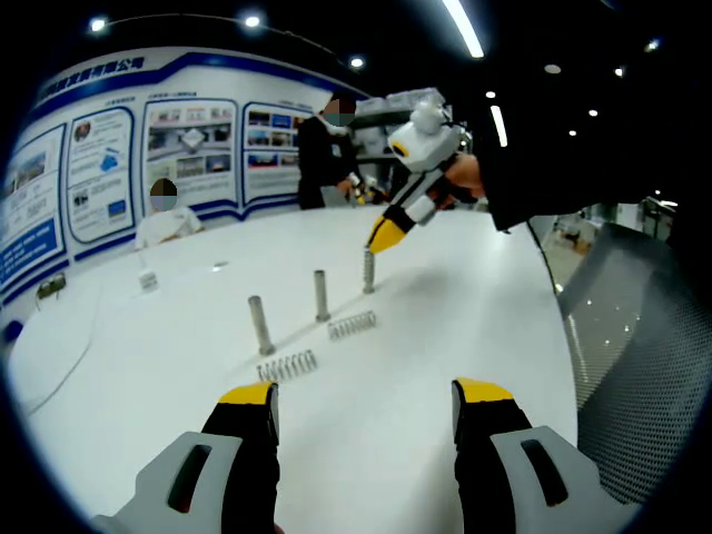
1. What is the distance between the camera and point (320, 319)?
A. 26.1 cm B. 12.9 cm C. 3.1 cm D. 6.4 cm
A.
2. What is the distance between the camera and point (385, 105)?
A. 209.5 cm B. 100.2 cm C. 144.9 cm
A.
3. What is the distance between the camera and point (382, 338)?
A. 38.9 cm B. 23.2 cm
B.
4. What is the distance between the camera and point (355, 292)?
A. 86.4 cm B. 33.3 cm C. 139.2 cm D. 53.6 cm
B.
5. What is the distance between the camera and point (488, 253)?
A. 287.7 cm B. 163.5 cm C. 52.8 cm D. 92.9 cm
C.
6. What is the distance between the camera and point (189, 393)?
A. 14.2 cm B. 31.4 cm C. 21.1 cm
A.
